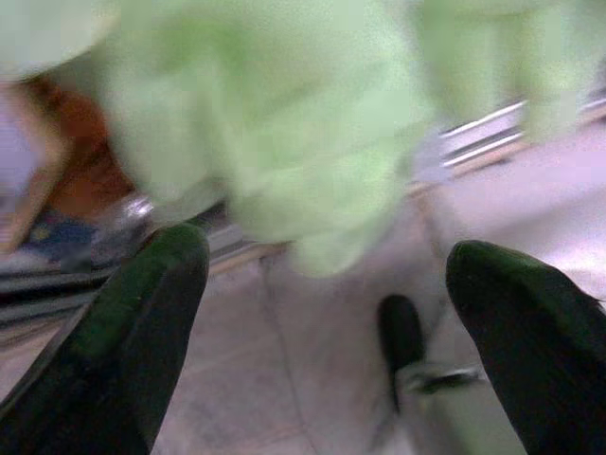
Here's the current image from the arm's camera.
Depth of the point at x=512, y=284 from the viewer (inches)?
The camera is 2.9 in from the point at x=512, y=284.

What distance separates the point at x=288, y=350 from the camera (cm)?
The camera is 67.0 cm from the point at x=288, y=350.

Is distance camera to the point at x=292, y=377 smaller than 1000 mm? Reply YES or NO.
YES.

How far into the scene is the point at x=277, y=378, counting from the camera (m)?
Close to 0.674 m.

